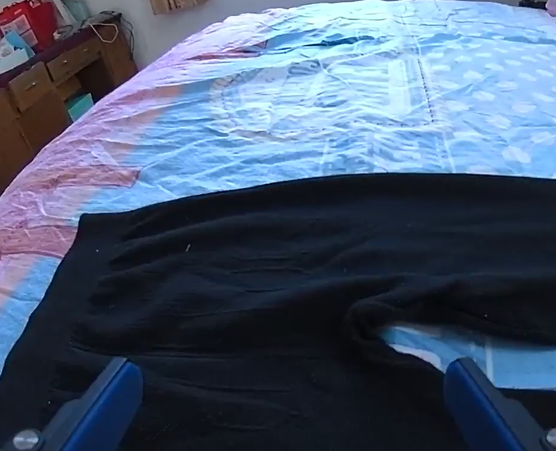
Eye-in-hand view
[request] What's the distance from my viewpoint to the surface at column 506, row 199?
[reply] The camera is 24.7 cm from the surface at column 506, row 199.
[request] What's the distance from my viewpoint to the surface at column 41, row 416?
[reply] The camera is 16.0 cm from the surface at column 41, row 416.
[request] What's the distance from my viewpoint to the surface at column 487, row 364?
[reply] The camera is 16.0 cm from the surface at column 487, row 364.
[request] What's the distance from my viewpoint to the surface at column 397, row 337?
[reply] The camera is 18.4 cm from the surface at column 397, row 337.
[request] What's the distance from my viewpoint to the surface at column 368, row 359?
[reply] The camera is 17.1 cm from the surface at column 368, row 359.
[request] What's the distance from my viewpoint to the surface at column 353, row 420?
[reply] The camera is 14.8 cm from the surface at column 353, row 420.
